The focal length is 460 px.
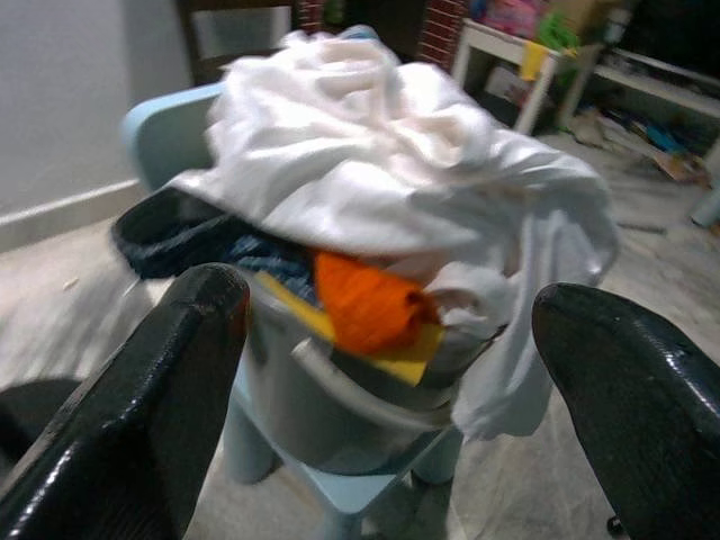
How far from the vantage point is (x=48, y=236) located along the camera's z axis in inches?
45.89

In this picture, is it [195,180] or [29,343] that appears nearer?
[195,180]

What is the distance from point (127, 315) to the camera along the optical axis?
40.61 inches

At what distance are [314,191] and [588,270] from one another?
0.637 feet

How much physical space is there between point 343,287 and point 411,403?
12.3 cm

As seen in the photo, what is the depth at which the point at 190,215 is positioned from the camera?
333mm

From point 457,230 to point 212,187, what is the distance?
0.164m

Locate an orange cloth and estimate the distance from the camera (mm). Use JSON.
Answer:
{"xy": [367, 304], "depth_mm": 285}

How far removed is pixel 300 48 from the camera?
1.212 ft

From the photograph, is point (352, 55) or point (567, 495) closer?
point (352, 55)

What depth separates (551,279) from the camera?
307mm

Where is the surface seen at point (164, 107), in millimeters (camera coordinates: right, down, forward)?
(-183, -150, 421)

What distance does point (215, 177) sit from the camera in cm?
30.1

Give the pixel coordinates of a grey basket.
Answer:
[327, 394]

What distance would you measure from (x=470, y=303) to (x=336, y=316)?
9.0cm

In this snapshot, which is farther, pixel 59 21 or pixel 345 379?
pixel 59 21

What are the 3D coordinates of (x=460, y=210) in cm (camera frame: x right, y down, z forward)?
(6.0, -3.6, 28.3)

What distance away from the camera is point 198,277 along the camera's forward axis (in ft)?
0.286

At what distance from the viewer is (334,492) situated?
1.772ft
